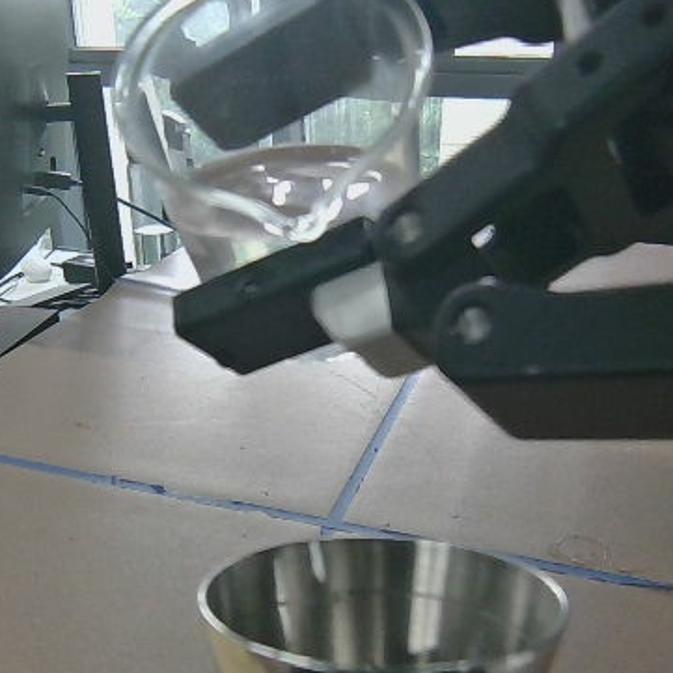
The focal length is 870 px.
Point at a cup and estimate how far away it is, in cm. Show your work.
Pixel: (289, 75)
Edge pixels: (133, 156), (430, 43)
Size in pixels = √((430 - 133)² + (156 - 43)²) = 318 px
Real size ≈ 5.4 cm
Depth = focal length × real size / size in pixels = 870 × 5.4 / 318 = 14.8 cm
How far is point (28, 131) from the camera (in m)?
1.029
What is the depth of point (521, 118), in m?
0.119
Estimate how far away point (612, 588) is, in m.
0.546
